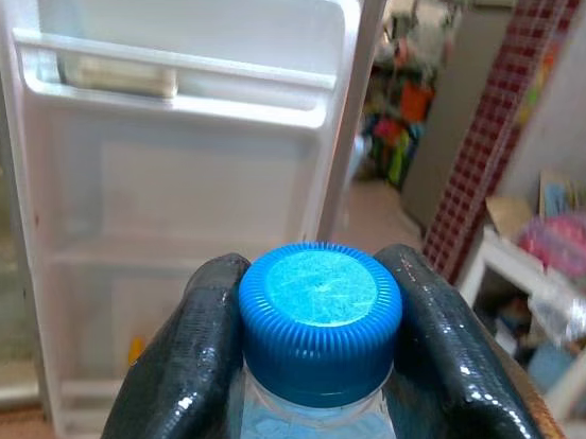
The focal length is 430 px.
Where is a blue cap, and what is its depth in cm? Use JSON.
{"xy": [320, 301], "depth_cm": 7.2}
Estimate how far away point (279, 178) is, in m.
0.569
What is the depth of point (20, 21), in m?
0.454
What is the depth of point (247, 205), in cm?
58.5
